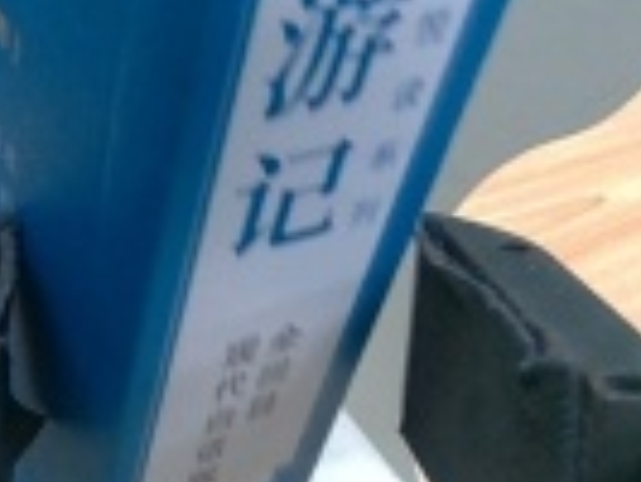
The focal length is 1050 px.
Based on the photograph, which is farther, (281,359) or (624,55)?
(624,55)

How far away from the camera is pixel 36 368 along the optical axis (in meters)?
0.09

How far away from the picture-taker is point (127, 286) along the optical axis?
0.07m

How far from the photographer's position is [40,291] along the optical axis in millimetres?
83

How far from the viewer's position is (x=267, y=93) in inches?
2.44

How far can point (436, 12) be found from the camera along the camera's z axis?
0.07 m

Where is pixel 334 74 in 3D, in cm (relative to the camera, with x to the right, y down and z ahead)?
(0.1, -1.0, 6.4)

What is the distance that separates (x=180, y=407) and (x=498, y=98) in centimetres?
15.7

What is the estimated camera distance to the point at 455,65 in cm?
7.0

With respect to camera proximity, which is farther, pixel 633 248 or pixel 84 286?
pixel 633 248

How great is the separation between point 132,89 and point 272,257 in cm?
1.6

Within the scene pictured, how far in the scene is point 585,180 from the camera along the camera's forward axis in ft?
1.33

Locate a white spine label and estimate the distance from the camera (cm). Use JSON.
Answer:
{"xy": [334, 26], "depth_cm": 6.2}

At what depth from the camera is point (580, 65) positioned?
0.679ft

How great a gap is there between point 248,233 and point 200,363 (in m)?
0.01

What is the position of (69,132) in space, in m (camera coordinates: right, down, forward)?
(-0.018, -0.008, 0.073)

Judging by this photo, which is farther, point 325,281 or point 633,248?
point 633,248

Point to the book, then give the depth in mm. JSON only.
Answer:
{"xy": [45, 26], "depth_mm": 73}
